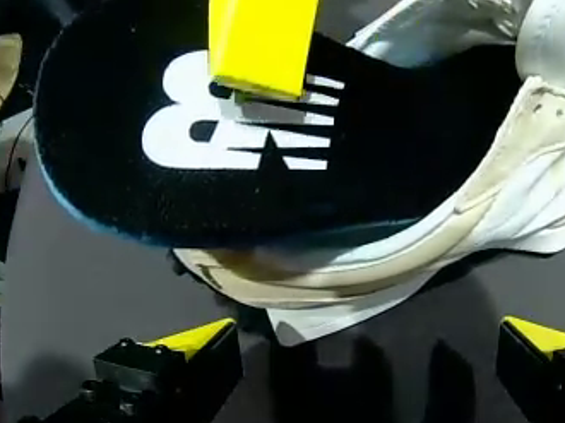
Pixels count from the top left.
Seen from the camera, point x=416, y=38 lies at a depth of 12.1 cm.
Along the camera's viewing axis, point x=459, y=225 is 9.8 cm out.
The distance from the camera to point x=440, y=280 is 17.3 cm.
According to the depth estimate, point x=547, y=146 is 9.2 cm from the camera.
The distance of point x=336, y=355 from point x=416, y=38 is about 15.0 cm.
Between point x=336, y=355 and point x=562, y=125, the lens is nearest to point x=562, y=125.
